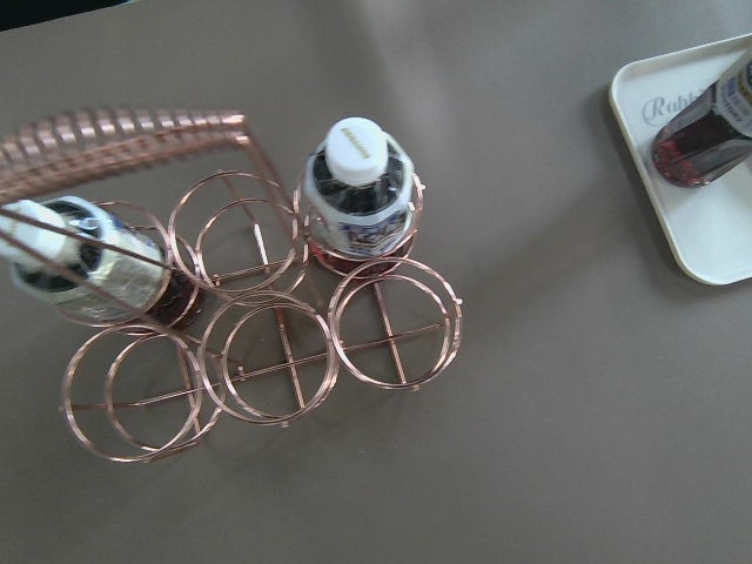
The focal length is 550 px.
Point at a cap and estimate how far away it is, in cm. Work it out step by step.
Location: (356, 141)
Edge pixels: (356, 118), (356, 185)
Size in pixels = 185 - 118 = 67 px
Actual size ~ 3.3 cm
Depth = focal length * actual size / size in pixels = 550 * 3.3 / 67 = 27.1 cm
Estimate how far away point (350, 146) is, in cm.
27.1
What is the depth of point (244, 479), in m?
0.443
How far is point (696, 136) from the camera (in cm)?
45.8
